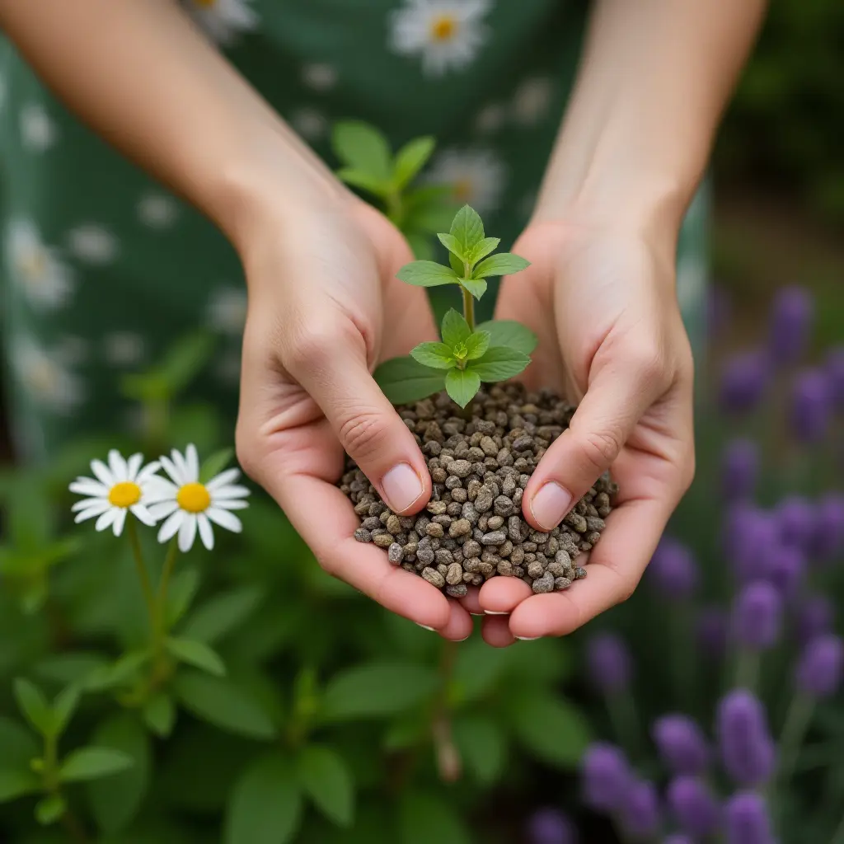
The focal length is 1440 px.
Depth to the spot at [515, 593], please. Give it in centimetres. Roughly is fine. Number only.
54
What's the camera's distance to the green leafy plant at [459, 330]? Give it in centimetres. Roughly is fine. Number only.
55
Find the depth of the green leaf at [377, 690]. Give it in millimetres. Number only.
588
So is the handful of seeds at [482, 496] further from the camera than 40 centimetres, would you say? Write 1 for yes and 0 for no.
1
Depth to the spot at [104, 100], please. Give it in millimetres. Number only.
614
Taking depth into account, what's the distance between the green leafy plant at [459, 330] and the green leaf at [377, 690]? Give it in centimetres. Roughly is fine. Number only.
15
